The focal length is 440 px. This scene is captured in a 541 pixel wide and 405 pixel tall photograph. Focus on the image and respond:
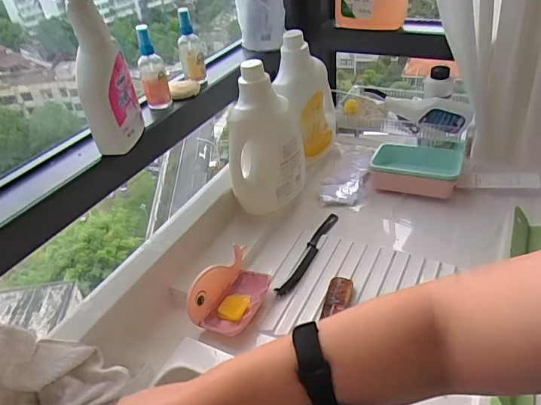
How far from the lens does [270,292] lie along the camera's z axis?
2.360 ft

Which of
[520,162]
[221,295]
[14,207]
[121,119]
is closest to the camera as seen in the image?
[14,207]

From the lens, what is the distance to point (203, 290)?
2.264 feet

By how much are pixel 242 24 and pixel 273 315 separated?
61.6cm

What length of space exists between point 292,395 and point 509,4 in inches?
32.05

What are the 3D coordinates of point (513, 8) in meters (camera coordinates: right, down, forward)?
(0.458, -0.366, 0.824)

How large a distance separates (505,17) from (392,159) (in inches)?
13.19

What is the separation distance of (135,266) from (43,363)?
204 mm

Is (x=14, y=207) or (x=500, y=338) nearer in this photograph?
(x=500, y=338)

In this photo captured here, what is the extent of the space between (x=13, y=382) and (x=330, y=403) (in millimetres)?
374

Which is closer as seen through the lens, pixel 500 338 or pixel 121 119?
pixel 500 338

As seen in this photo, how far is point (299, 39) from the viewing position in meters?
0.84

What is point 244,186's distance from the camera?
32.24 inches

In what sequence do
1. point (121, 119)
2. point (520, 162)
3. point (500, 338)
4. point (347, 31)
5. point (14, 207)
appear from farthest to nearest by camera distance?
point (347, 31), point (520, 162), point (121, 119), point (14, 207), point (500, 338)

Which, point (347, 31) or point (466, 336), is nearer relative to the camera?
point (466, 336)

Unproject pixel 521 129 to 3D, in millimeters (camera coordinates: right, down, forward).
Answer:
(514, -149, 894)

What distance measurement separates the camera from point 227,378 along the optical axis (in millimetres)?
390

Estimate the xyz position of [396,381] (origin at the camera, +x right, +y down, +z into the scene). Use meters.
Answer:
(0.104, 0.148, 0.361)

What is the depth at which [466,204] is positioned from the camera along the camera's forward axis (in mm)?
838

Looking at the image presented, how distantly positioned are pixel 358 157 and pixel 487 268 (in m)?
0.63

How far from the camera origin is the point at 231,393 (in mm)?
383

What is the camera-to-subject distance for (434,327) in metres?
0.34

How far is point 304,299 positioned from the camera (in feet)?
2.32
